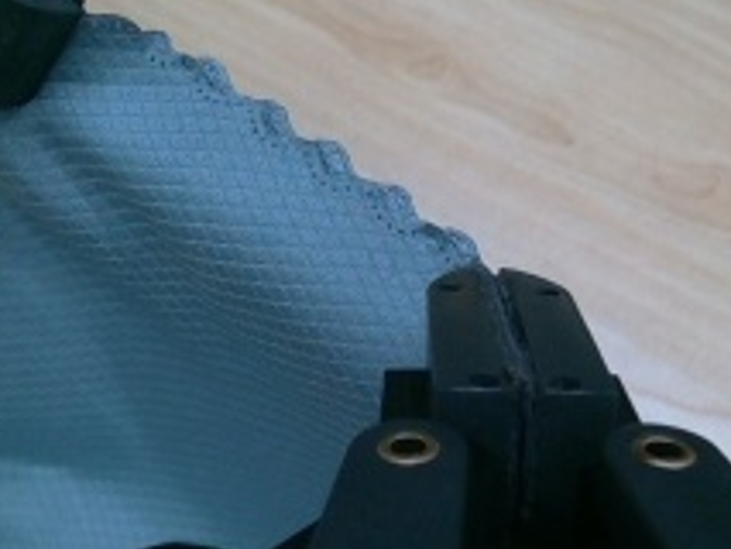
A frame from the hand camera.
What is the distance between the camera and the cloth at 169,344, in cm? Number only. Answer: 14.4
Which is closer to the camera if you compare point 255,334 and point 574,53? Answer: point 255,334
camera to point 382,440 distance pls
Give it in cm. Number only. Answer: 7.2
